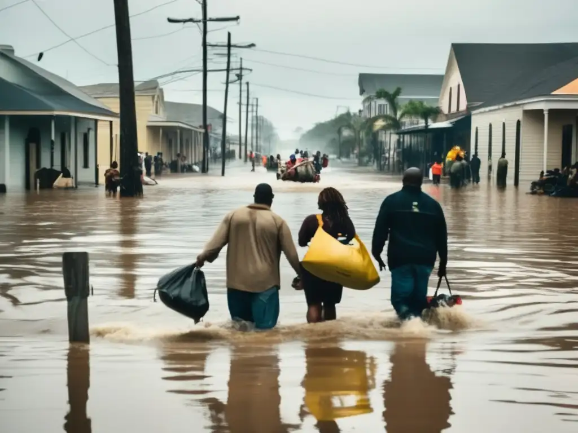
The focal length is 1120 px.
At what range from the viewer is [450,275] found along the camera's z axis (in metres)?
14.2

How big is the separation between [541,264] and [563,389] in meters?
8.40

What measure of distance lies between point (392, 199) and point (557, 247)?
892 cm

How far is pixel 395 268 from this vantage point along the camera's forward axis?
32.5 feet

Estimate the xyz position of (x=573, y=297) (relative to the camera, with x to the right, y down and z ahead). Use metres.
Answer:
(3.10, 0.89, 12.17)

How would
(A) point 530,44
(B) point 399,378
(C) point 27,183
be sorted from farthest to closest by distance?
(A) point 530,44 → (C) point 27,183 → (B) point 399,378

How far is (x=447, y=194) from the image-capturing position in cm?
3856

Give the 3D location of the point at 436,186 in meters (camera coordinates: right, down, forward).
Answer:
(6.12, -1.23, 46.28)

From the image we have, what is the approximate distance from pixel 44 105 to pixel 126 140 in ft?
21.1

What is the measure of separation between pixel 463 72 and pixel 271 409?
199 feet

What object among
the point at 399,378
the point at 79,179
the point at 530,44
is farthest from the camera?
the point at 530,44

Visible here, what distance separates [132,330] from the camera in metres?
9.83

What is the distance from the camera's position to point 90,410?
22.3 feet

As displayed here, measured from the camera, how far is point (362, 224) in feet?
74.3

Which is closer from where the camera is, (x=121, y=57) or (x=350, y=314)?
(x=350, y=314)

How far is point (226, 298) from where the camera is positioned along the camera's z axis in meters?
12.2

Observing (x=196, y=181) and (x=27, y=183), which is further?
(x=196, y=181)

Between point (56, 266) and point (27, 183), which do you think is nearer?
point (56, 266)

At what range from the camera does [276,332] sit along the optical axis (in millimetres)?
9656

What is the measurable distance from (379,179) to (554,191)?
69.4ft

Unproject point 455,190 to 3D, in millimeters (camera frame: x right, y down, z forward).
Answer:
(6208, -959, 41719)

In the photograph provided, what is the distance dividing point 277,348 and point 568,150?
3769 centimetres

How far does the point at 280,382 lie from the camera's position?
7.61 meters
